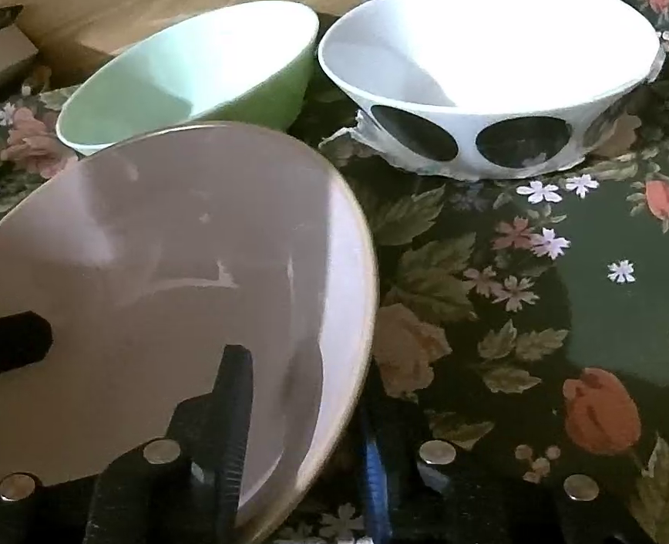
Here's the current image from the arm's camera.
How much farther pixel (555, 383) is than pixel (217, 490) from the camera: 6 cm.
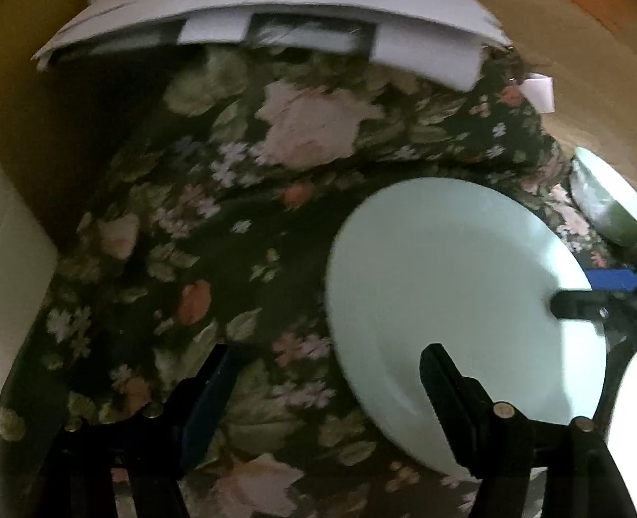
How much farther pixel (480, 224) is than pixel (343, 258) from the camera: 3 cm.
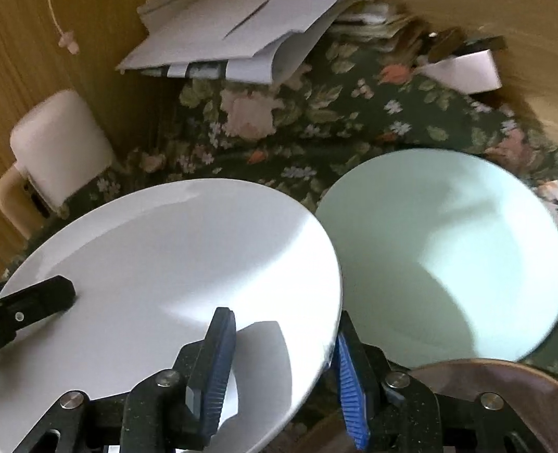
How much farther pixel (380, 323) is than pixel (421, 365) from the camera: 3 cm.
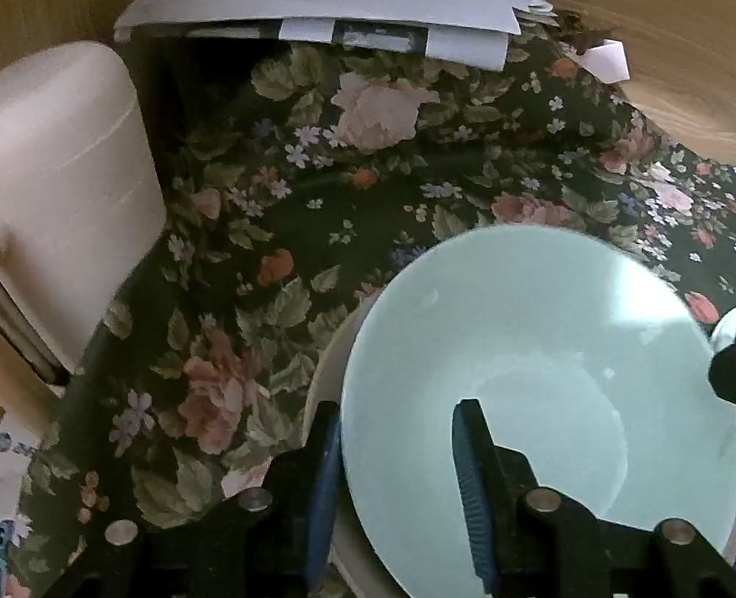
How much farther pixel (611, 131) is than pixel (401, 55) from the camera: 7 cm.
